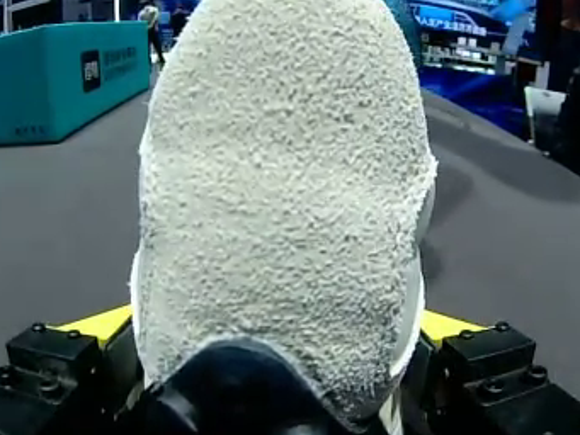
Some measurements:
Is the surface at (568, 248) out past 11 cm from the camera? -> yes
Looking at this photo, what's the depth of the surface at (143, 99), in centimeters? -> 56.4 cm
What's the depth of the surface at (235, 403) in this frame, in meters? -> 0.054 m
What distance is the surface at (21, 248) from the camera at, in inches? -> 7.1 in
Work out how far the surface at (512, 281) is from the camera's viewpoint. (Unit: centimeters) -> 17.3 cm
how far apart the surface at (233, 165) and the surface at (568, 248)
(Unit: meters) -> 0.251 m
